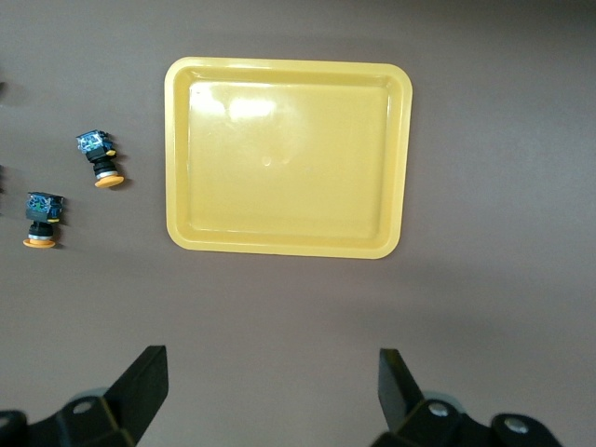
- I'm wondering whether the yellow tray is less wide than 80 centimeters.
- yes
- At what distance from the camera does the yellow tray appear?
- 52.5 centimeters from the camera.
